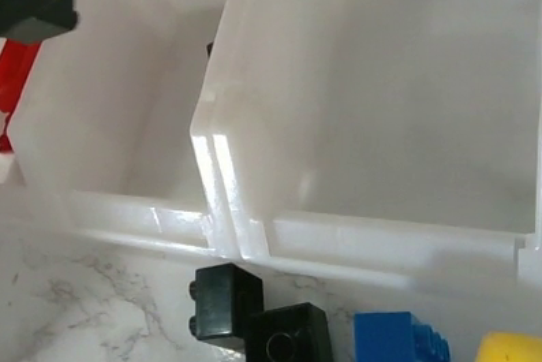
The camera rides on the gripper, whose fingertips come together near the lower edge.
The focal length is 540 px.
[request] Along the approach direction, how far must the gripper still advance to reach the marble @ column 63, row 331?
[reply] Approximately 16.9 cm.
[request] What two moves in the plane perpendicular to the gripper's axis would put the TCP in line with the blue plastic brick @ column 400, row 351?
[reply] Right: 6.1 cm, down: 5.9 cm.
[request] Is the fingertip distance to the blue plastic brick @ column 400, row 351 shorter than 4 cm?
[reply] No.
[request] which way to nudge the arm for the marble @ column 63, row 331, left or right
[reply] Left.
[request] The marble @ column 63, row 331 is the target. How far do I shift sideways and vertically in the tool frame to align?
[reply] Left: 8.6 cm, down: 15.2 cm.
